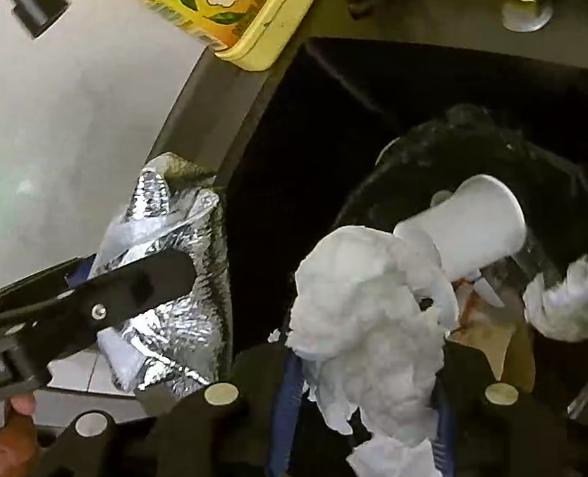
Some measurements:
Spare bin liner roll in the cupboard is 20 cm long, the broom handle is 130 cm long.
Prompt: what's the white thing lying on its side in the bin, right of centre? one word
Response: Cup

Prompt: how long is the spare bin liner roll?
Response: The spare bin liner roll is 20 cm long.

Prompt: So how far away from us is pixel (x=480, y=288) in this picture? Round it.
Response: Looking through the camera, pixel (x=480, y=288) is about 32 centimeters away.

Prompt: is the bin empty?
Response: No, there's rubbish in it.

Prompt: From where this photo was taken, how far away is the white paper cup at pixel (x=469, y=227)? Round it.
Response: The depth of the white paper cup at pixel (x=469, y=227) is 30 centimeters.

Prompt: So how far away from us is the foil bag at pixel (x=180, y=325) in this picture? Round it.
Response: Looking through the camera, the foil bag at pixel (x=180, y=325) is about 16 centimeters away.

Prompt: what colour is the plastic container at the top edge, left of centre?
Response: Mostly yellow

